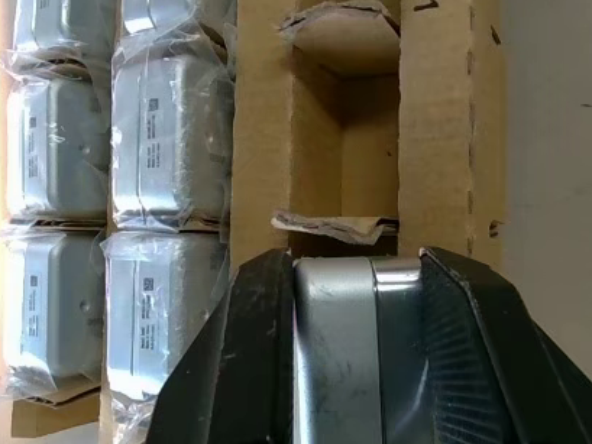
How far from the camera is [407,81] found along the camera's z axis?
0.120m

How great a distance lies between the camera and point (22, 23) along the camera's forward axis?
0.171m

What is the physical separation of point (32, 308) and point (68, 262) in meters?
0.017

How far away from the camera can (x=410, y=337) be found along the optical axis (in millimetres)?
99

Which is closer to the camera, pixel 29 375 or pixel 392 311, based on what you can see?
pixel 392 311

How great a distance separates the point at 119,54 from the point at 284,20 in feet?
0.148

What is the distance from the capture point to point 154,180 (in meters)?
0.141

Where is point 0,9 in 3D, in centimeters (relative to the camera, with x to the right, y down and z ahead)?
(-12.6, -9.1, 24.4)

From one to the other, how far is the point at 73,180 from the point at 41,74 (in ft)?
0.106

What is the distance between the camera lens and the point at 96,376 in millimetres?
172

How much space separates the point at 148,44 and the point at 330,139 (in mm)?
53

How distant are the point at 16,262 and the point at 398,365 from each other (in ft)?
0.403

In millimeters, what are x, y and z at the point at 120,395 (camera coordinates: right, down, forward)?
(-45, 45, 148)

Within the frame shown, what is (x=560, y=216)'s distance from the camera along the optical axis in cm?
13.5

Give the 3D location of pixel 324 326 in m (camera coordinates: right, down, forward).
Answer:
(0.005, 0.018, 0.097)

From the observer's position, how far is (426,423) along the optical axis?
0.316 ft

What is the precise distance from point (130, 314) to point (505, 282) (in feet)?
0.315

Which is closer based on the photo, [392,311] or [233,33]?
[392,311]

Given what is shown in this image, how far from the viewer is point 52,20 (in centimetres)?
16.6

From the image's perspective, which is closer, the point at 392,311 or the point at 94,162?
the point at 392,311

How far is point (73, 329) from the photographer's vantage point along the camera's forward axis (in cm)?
16.6
